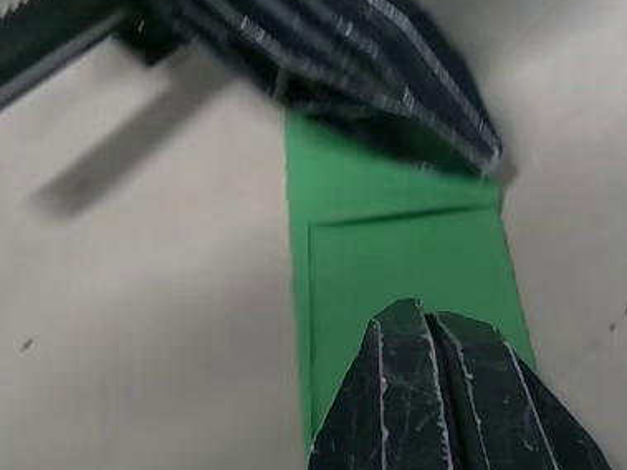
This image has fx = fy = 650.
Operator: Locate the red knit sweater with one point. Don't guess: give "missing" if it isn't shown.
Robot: missing
Operator: is point (348, 149) nearer to camera compared to point (351, 447)
Robot: No
Operator: i need the depth for point (260, 176)
[centimetres]
Robot: 13.2
Operator: Where in the image do you see the folded green paper, and how far from the camera (in centimetres)? Don't guess: give "missing" if it isn't shown.
Robot: (394, 244), 11.5cm
